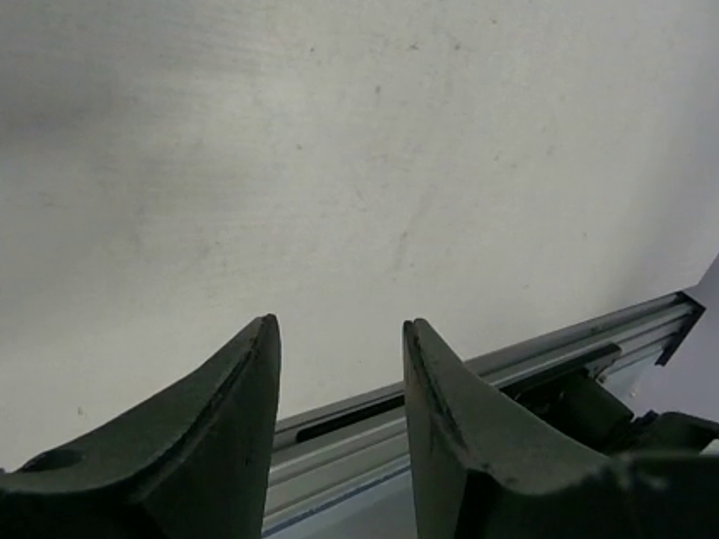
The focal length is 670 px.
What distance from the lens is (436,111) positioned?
0.880 feet

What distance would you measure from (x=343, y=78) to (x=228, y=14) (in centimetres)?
5.3

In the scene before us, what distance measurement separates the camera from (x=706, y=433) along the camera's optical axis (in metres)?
0.52

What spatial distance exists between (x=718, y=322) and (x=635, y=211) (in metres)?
0.41

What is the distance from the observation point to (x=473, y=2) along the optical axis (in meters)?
0.24

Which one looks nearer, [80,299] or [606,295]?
[80,299]

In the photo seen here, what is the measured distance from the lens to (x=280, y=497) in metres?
0.39

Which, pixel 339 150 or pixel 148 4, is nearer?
pixel 148 4

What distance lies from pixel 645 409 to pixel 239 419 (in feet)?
2.88

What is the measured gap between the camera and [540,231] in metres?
0.40

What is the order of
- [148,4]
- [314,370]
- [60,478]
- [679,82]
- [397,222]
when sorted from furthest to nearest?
[679,82] → [314,370] → [397,222] → [148,4] → [60,478]

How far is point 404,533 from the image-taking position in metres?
0.58

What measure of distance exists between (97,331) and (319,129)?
0.333 feet

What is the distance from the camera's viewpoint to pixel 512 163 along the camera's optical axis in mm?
332

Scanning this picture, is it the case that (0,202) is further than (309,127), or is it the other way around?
(309,127)

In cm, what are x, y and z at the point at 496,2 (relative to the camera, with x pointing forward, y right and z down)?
(25.3, 5.3, -10.3)

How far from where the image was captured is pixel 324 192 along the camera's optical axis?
25.4 cm

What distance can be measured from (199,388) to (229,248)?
142mm

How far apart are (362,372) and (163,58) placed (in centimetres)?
21.5

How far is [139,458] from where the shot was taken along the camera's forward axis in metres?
0.07

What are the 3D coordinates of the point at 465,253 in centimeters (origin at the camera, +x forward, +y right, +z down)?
(35.4, 5.6, -0.9)

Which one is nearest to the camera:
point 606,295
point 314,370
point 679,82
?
point 314,370

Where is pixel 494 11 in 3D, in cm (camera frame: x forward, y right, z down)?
(25.5, 5.2, -10.1)
